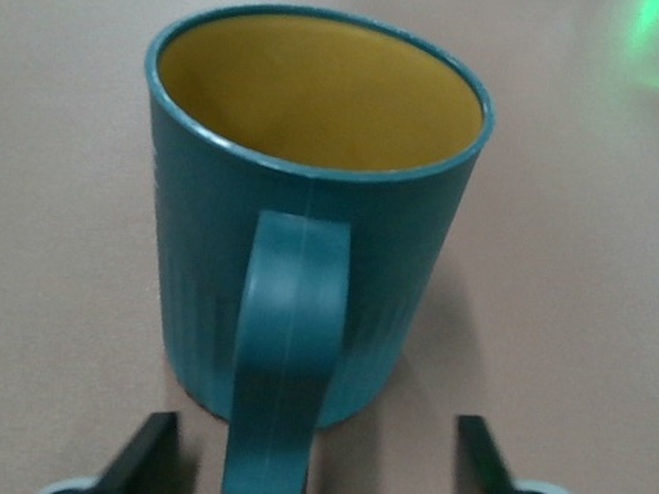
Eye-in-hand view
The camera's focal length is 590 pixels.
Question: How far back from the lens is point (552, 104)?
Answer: 14.3 inches.

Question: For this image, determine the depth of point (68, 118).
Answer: 10.4 inches.

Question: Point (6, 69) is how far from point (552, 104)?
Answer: 12.1 inches.

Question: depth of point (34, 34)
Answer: 12.4 inches.

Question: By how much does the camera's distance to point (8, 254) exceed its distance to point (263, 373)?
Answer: 3.8 inches.

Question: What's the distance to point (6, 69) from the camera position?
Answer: 11.2 inches.

